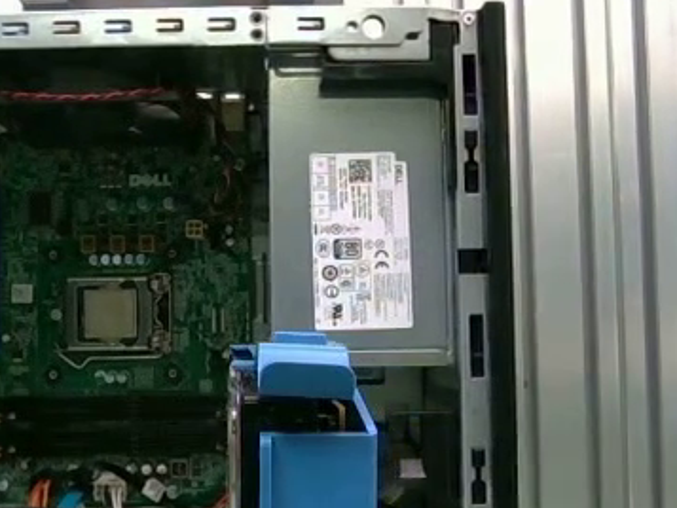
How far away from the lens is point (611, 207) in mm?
514

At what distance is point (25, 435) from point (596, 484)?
1.192 feet

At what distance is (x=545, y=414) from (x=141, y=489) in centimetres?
26.1

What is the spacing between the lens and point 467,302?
12.81 inches

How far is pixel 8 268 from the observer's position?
44.7 cm

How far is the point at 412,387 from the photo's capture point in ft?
1.578

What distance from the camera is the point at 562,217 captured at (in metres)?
0.510

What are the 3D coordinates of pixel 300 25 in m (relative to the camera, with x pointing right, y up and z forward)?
(-0.017, 0.096, 0.322)

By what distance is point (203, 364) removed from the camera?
0.456 metres

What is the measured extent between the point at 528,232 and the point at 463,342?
0.202m

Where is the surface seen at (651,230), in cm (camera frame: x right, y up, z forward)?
(20.2, 1.5, 51.6)

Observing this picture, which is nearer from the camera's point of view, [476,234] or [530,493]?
[476,234]

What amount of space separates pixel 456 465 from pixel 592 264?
0.766 feet

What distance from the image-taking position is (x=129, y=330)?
1.472ft

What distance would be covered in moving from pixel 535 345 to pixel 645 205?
0.117m

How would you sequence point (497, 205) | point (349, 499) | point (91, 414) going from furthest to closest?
1. point (91, 414)
2. point (497, 205)
3. point (349, 499)

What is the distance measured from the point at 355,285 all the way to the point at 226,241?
14.8cm

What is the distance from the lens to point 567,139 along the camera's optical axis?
1.689ft

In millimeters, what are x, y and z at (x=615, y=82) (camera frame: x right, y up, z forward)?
(180, 112, 522)

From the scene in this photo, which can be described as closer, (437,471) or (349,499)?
(349,499)

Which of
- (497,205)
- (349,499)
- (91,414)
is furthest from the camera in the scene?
(91,414)

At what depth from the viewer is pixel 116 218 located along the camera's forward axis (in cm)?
45.7

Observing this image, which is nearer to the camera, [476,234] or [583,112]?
[476,234]
